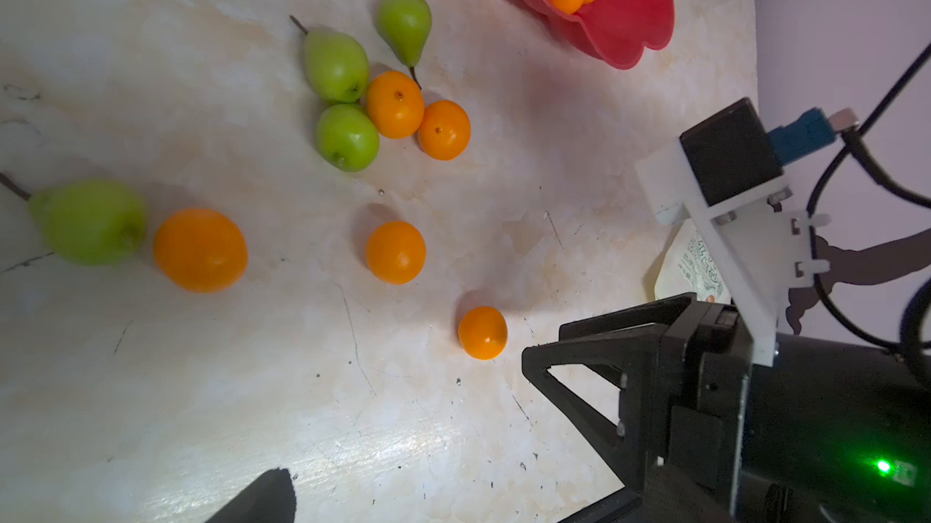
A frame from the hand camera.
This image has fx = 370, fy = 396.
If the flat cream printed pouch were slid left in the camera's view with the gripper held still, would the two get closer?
yes
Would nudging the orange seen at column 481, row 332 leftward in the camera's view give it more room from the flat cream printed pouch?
yes
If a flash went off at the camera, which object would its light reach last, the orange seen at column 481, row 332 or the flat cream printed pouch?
the flat cream printed pouch
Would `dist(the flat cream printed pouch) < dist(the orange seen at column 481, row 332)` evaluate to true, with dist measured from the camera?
no
